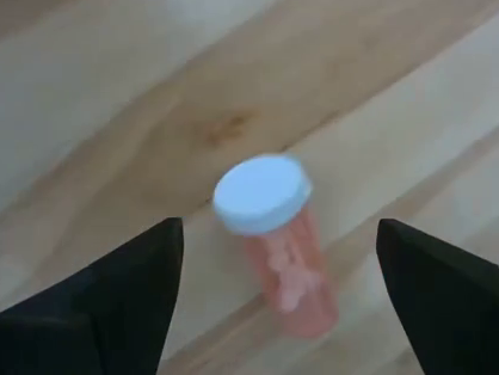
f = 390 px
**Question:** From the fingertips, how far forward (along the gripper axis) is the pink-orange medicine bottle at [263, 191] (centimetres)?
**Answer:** 0.8 cm.

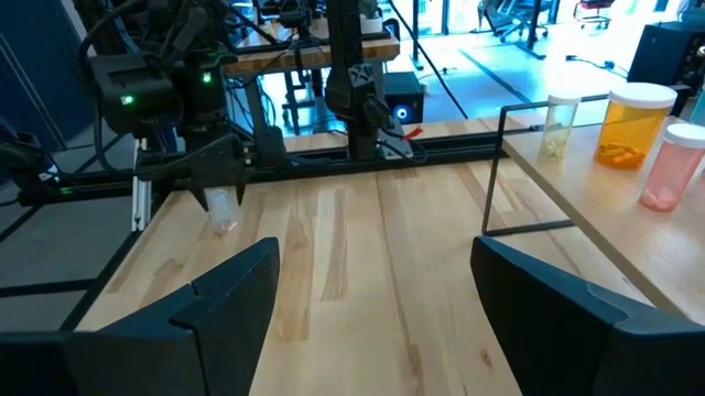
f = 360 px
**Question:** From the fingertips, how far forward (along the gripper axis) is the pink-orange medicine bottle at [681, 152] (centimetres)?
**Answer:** 13.9 cm.

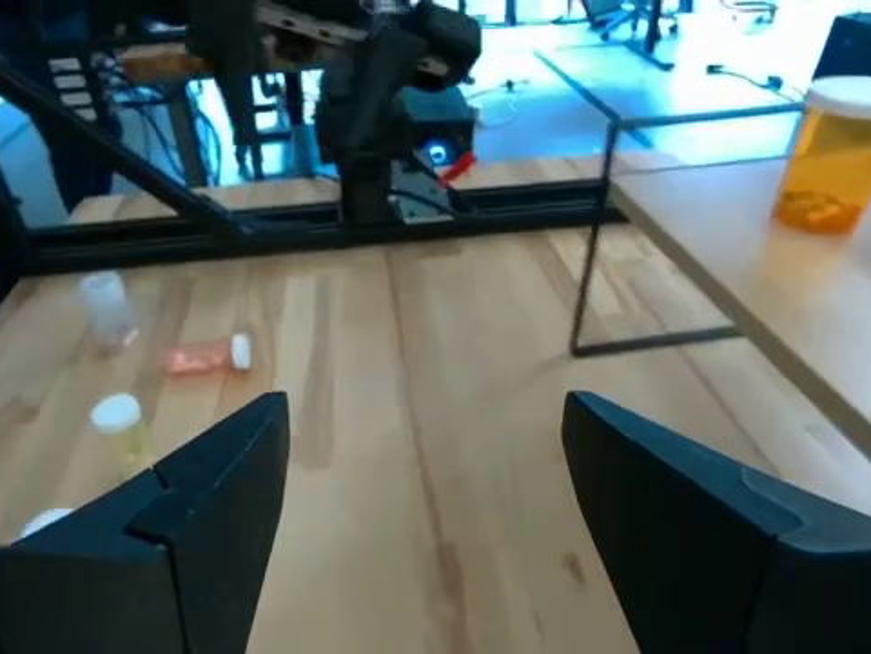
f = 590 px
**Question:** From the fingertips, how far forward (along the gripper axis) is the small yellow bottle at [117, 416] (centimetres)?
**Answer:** 20.3 cm.

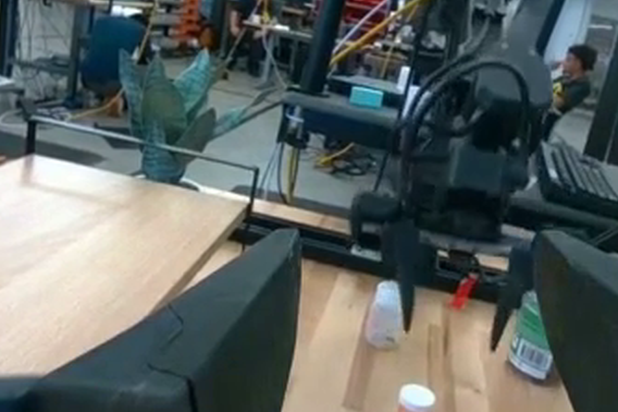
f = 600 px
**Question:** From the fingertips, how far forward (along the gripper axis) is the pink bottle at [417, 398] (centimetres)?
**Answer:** 25.8 cm.

